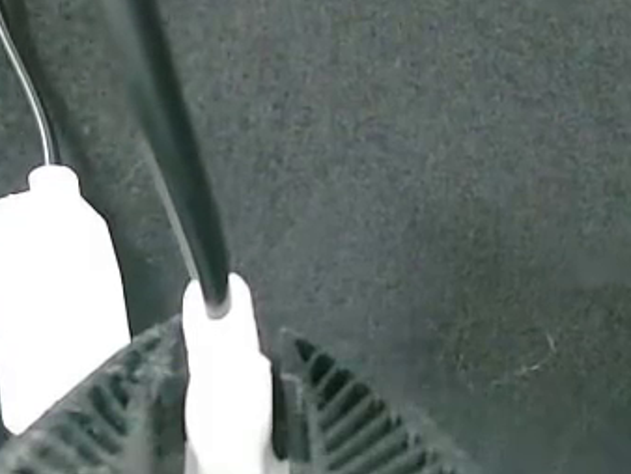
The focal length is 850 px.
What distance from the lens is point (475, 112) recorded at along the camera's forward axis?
0.192 m

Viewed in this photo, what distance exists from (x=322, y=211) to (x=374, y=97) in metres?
0.029

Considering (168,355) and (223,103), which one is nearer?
(168,355)

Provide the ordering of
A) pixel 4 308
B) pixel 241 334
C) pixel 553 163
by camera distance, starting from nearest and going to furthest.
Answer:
pixel 241 334 → pixel 4 308 → pixel 553 163

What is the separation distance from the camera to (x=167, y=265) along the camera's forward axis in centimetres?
18.9

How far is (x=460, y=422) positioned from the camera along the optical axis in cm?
18.0

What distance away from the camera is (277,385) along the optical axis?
0.123 m

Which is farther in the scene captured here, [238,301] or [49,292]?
[49,292]

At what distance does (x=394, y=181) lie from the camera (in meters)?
0.190

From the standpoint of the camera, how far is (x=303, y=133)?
0.634 feet

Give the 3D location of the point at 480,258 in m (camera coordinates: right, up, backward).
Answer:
(0.036, -0.005, -0.186)

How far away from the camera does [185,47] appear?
199mm

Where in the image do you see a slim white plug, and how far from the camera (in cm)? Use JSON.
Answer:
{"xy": [228, 452], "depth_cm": 11.9}

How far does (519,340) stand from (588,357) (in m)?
0.015

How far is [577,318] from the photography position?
183mm

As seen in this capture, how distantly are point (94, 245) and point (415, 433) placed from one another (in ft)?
0.303

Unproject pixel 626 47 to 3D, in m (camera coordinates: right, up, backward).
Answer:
(0.070, 0.043, -0.194)
